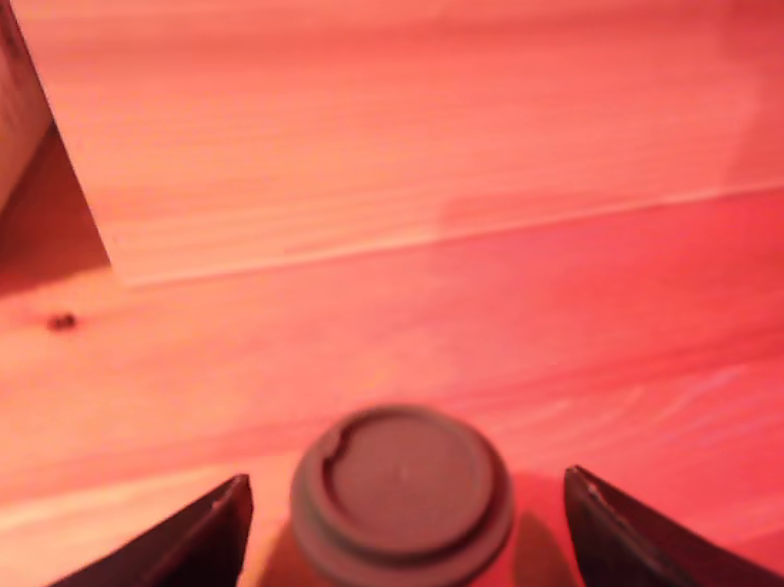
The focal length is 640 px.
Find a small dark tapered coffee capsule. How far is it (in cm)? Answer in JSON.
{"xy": [401, 505], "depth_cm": 9.5}
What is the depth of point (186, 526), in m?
0.102
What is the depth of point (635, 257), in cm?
21.4
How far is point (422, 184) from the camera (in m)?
0.209
